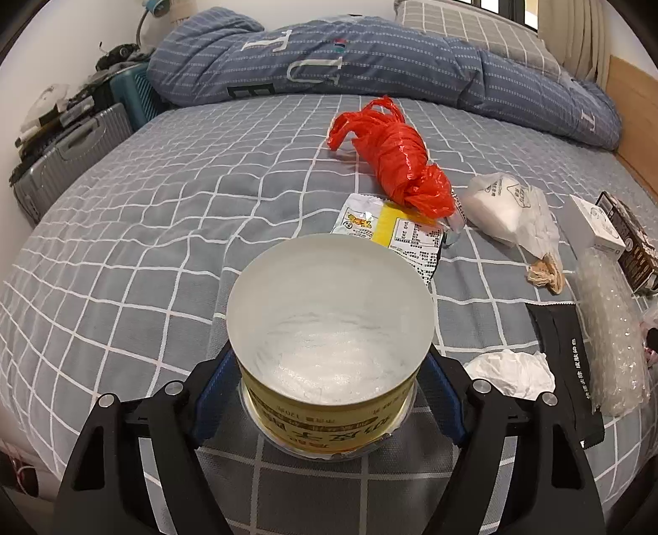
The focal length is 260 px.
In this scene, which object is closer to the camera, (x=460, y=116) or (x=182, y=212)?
(x=182, y=212)

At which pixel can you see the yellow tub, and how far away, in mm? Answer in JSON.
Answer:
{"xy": [329, 346], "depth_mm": 67}

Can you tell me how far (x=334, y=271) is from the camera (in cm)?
8.3

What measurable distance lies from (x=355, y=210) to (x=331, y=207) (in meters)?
0.024

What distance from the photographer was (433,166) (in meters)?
0.187

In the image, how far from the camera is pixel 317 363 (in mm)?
64

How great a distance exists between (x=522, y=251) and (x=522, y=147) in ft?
1.389

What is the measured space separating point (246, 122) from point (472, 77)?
59.6 centimetres

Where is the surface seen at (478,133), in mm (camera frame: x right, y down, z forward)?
(319, -287, 430)

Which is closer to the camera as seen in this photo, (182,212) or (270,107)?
(182,212)

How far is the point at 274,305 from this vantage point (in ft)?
0.245

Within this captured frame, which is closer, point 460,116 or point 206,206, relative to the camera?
point 206,206

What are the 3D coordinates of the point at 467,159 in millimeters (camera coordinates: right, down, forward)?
(198, -155, 310)

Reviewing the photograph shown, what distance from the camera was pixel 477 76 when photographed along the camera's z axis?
475 mm

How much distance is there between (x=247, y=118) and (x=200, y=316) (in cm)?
50.2

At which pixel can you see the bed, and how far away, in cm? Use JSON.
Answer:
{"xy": [119, 257], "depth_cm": 18.6}

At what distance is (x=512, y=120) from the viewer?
21.16 inches

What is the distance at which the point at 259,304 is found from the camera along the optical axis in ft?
0.245

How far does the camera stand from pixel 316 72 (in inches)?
21.87
